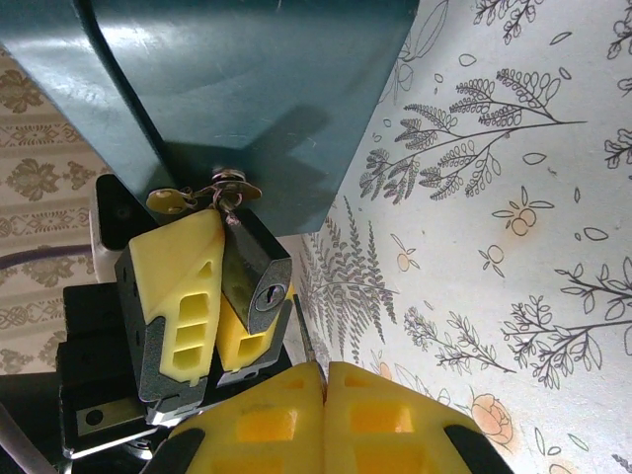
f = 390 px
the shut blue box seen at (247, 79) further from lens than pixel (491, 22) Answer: Nope.
